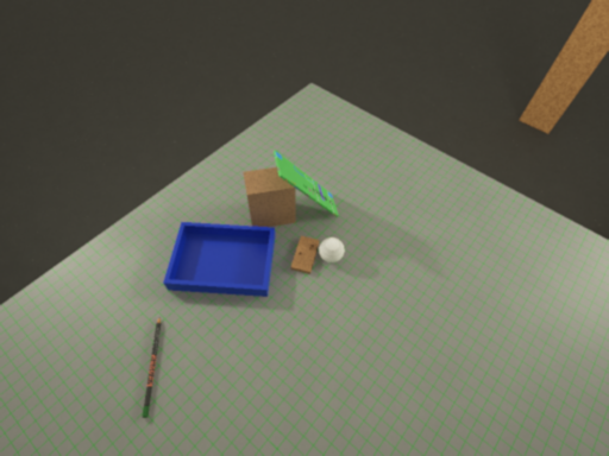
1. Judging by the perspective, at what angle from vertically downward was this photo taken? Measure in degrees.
34
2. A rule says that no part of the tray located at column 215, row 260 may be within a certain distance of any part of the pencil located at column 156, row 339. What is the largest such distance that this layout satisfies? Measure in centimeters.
5
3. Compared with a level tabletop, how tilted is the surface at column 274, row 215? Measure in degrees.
90
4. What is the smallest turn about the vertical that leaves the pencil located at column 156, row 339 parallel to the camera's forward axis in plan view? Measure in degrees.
6
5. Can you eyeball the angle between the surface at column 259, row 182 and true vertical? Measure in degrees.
90
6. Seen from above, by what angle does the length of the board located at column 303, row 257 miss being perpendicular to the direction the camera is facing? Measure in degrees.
75
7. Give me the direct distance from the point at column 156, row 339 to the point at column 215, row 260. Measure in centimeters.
16
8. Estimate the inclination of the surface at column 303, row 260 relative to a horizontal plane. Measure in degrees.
1
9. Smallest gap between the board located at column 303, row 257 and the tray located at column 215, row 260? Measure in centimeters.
3
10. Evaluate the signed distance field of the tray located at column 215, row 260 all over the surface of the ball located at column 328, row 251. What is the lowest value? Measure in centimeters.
8
